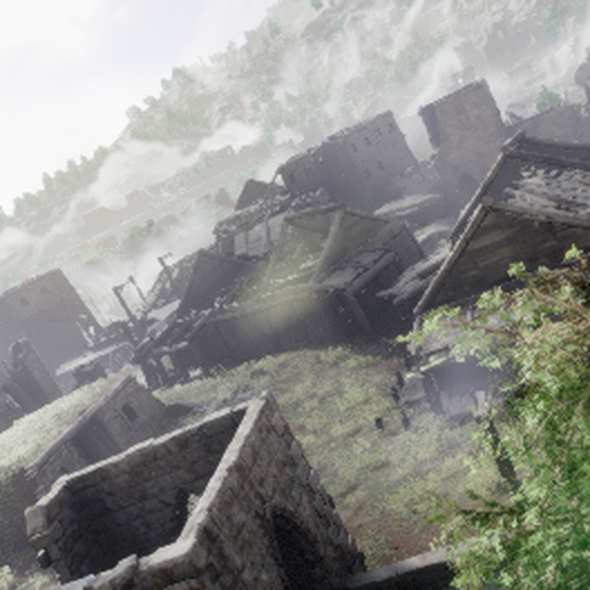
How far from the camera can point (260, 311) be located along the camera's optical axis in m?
41.6

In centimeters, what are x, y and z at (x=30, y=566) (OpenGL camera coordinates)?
(-915, -957, -2565)

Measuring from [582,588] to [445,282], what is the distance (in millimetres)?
23595

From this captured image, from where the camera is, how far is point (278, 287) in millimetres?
42175

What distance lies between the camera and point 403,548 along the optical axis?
1867 cm

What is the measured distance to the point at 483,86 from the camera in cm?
5505

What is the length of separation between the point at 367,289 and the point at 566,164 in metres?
12.9

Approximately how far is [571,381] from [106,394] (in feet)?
101

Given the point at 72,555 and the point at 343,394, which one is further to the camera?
the point at 343,394

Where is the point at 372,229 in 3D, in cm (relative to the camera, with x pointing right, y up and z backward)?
(473, 384, -4210)

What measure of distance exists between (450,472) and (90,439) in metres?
16.7

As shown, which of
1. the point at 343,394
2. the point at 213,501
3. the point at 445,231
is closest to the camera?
the point at 213,501

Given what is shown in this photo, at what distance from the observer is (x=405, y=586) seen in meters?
15.6

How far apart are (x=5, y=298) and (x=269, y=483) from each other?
69.9 meters

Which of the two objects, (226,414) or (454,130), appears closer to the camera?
(226,414)

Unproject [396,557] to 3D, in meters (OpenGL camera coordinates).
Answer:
(2.75, -6.94, -18.39)

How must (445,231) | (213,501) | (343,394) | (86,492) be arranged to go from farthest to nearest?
(445,231) → (343,394) → (86,492) → (213,501)

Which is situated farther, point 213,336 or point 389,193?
point 389,193

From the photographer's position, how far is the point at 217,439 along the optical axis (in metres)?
16.8

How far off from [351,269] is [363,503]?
58.4ft

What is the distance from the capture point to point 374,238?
42.0 meters

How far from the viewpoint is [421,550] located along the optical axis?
716 inches

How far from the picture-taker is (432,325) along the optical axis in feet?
14.5
